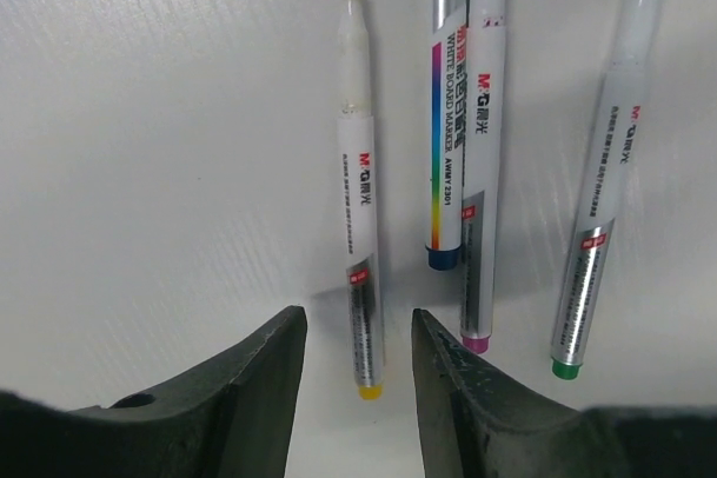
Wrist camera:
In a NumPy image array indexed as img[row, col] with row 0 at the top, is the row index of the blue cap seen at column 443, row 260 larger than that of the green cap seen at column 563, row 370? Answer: No
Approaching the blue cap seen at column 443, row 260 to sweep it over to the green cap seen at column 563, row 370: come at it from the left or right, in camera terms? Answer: Left
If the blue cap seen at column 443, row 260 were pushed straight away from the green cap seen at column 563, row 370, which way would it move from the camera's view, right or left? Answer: Left
